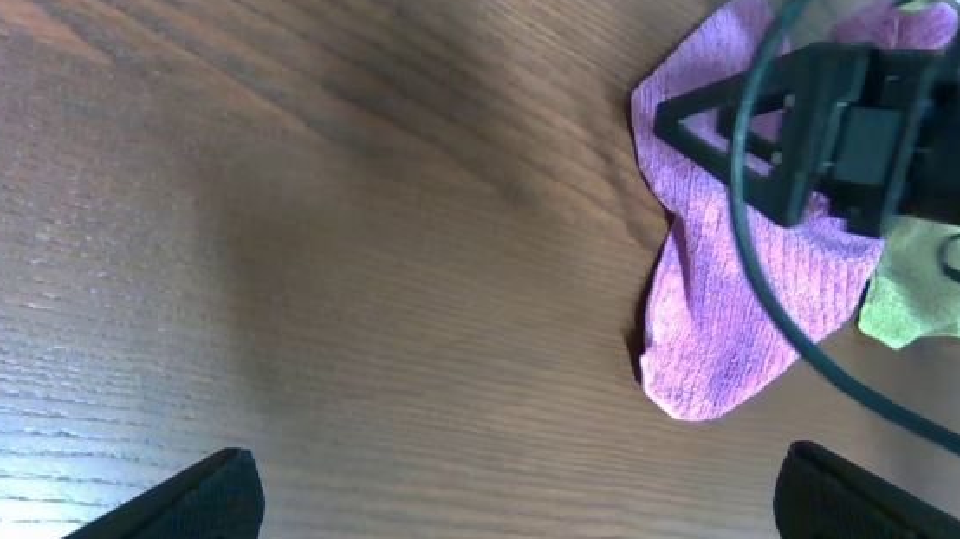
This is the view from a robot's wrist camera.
I'd like the distance from the camera to the purple cloth at (718, 352).
The image puts the purple cloth at (718, 352) at a depth of 0.318m.

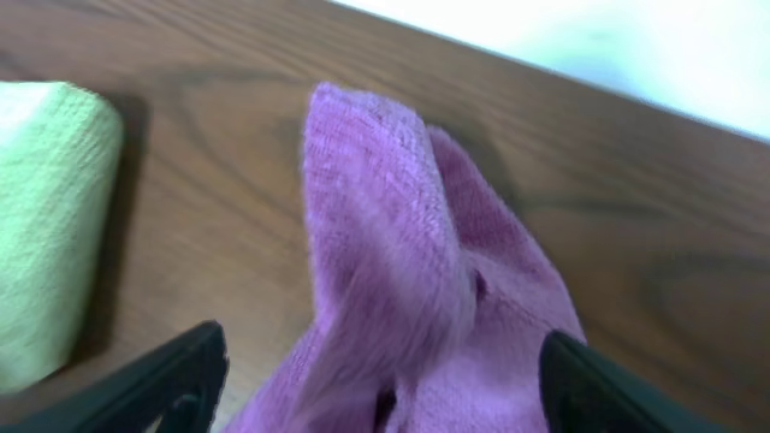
I'd like the distance from the camera to the green cloth at (60, 124).
The image puts the green cloth at (60, 124) at a depth of 0.195m.

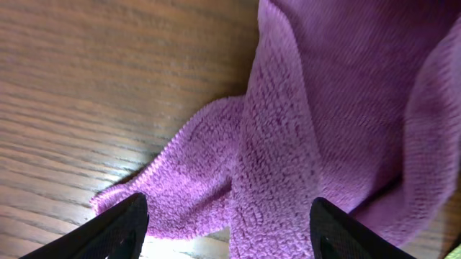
I'd like the distance from the camera to the purple cloth at (340, 129).
The image puts the purple cloth at (340, 129) at a depth of 0.140m.

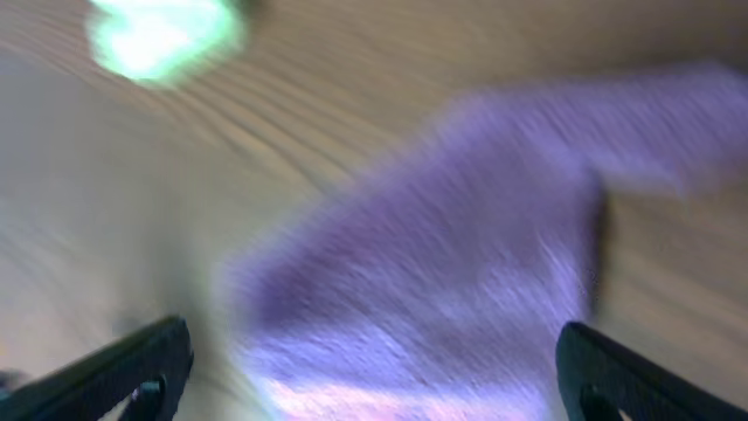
I'd like the distance from the camera to the purple cloth at (406, 303).
The image puts the purple cloth at (406, 303) at a depth of 0.233m.

